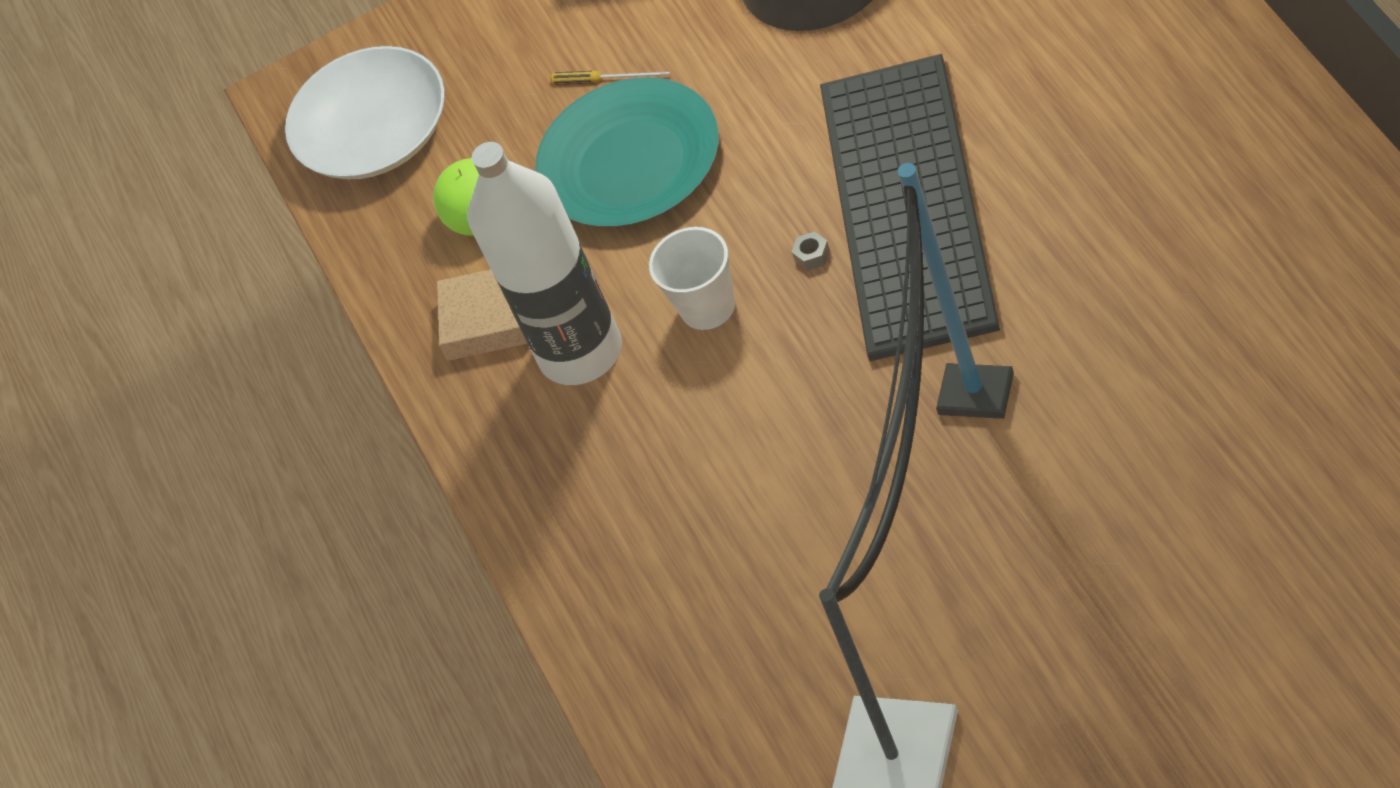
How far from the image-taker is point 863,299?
3.12m

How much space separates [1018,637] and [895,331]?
363 mm

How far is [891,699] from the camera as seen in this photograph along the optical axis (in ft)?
9.36

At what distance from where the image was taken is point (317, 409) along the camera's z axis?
13.356 ft

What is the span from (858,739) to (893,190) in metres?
0.62

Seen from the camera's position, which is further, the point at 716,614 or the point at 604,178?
the point at 604,178

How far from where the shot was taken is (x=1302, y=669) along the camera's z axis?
278.3 cm

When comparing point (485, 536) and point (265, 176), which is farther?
point (265, 176)

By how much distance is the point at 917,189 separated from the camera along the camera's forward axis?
2.78 meters

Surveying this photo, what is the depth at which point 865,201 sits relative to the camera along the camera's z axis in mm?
3185

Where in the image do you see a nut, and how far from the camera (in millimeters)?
(814, 257), 3159 millimeters

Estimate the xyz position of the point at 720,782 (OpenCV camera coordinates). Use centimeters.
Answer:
(1.8, 34.9, 286.3)

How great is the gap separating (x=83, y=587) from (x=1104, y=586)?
159.7cm

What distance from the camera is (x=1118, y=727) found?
2795 mm

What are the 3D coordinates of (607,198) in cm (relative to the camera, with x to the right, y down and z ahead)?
(-9.5, -20.2, 328.8)

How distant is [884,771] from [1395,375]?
60.4 centimetres

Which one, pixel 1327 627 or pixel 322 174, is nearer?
pixel 1327 627

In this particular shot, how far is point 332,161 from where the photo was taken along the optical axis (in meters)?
3.41

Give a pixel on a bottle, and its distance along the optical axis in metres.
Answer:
[541,269], 3.017 metres
